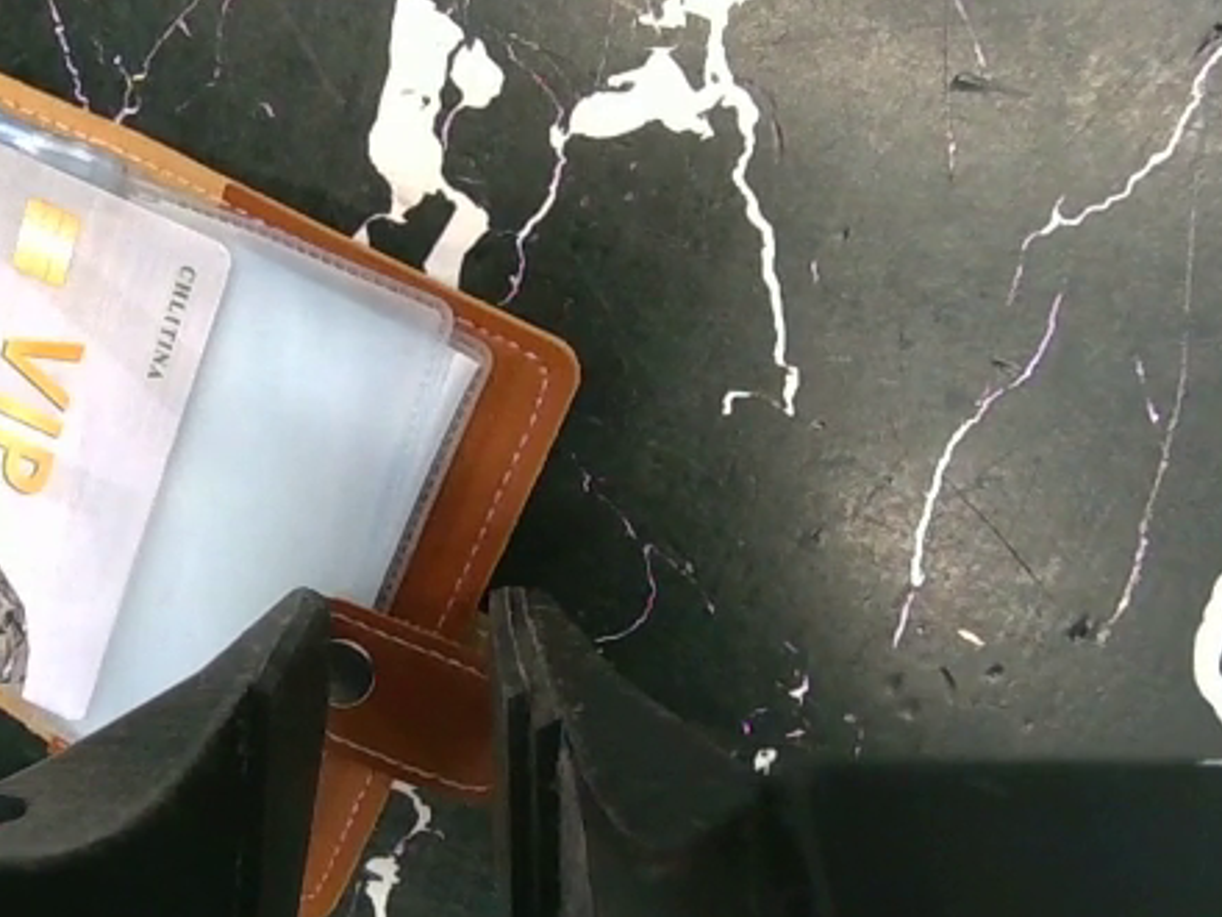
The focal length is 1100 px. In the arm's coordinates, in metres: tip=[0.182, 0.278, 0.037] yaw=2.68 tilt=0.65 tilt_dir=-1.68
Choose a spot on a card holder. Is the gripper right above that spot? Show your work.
Card holder: at (417, 732)
Going straight down, the gripper lands at: (441, 562)
Error right in the image ≈ -0.001 m
Error up in the image ≈ -0.024 m
Image right, in the arm's axes = (cos(yaw), sin(yaw)) = (cos(2.68), sin(2.68)) = (-0.895, 0.445)
Image up, in the arm's axes = (-sin(yaw), cos(yaw)) = (-0.445, -0.895)
Move = error right · image right + error up · image up = -0.001 · (-0.895, 0.445) + (-0.024) · (-0.445, -0.895) = (0.012, 0.021) m
New position = tip + move = (0.182, 0.278) + (0.012, 0.021) = (0.194, 0.299) m
Length of the move = √(0.012² + 0.021²) = 0.024 m
Lined up (within 0.02 m)? 0.024 ≥ 0.02, so no
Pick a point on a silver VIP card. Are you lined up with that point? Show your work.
Silver VIP card: at (23, 323)
Going straight down, the gripper lands at: (441, 562)
Error right in the image ≈ -0.062 m
Error up in the image ≈ 0.035 m
Image right, in the arm's axes = (cos(yaw), sin(yaw)) = (cos(2.68), sin(2.68)) = (-0.895, 0.445)
Image up, in the arm's axes = (-sin(yaw), cos(yaw)) = (-0.445, -0.895)
Move = error right · image right + error up · image up = -0.062 · (-0.895, 0.445) + 0.035 · (-0.445, -0.895) = (0.040, -0.059) m
New position = tip + move = (0.182, 0.278) + (0.040, -0.059) = (0.222, 0.219) m
Length of the move = √(0.040² + (-0.059)²) = 0.071 m
Lined up (within 0.02 m)? 0.071 ≥ 0.02, so no
